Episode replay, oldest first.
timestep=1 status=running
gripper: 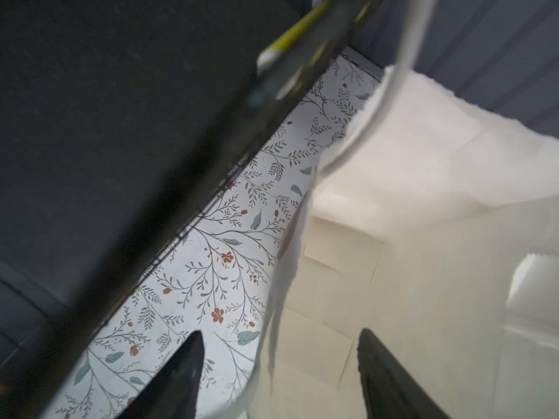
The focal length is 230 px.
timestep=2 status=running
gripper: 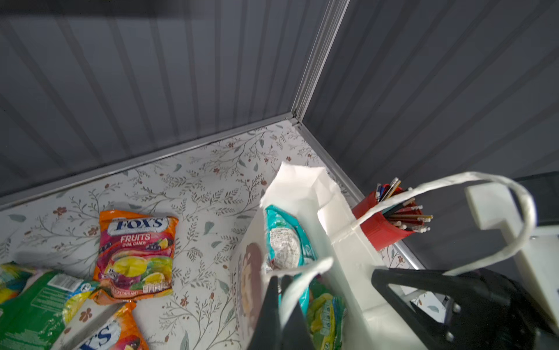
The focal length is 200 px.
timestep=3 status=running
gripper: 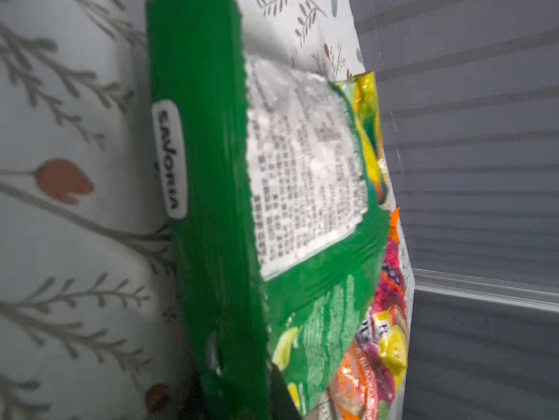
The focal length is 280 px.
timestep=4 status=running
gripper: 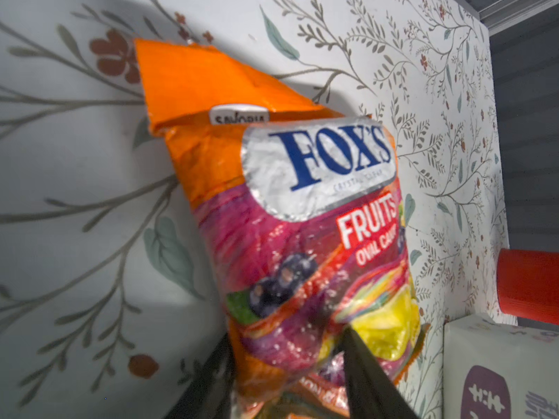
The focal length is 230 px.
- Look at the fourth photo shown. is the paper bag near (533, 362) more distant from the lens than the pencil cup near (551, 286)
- No.
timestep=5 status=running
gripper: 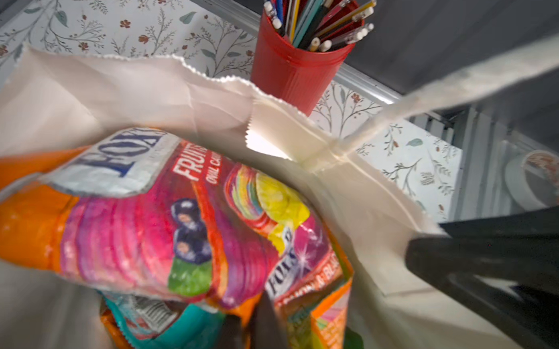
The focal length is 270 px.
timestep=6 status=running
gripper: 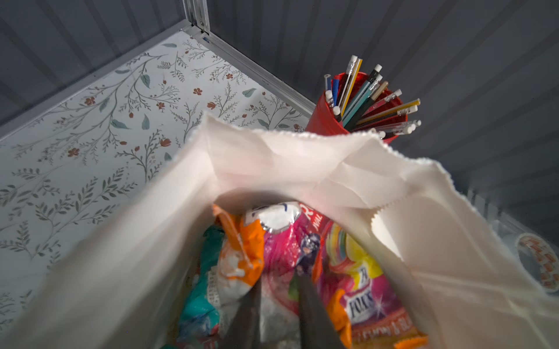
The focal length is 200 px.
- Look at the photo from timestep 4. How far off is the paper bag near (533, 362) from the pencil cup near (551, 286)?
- roughly 22.9cm
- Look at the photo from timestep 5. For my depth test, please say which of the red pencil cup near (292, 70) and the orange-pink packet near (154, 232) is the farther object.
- The red pencil cup is further away.
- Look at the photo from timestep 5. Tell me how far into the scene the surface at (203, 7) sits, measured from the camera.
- Depth: 44.8cm.
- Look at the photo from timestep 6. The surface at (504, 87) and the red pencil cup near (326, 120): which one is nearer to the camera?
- The red pencil cup near (326, 120), by the look of it.
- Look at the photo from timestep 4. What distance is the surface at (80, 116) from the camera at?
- About 7.3cm.
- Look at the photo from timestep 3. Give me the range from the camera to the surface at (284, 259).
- About 8.0cm from the camera.
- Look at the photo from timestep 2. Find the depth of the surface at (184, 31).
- 36.2cm or so.
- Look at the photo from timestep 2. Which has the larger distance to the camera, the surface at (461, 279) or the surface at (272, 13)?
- My answer is the surface at (272, 13).
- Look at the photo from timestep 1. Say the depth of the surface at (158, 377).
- I'd estimate 7.0cm.
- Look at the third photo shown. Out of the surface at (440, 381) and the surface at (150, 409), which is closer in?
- That's the surface at (150, 409).
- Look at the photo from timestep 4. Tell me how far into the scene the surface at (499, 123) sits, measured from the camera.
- 47.2cm or so.
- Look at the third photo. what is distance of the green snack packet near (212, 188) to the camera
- 5.7cm or so.
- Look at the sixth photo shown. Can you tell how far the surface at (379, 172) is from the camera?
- About 7.9cm.
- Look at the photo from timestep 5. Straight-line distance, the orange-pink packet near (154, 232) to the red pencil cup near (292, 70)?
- Estimated: 24.4cm.
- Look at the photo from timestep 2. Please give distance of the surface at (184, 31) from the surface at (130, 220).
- My estimate is 34.4cm.
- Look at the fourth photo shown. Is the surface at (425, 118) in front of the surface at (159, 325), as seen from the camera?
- No.
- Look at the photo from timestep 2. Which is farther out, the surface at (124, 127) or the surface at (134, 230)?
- the surface at (124, 127)
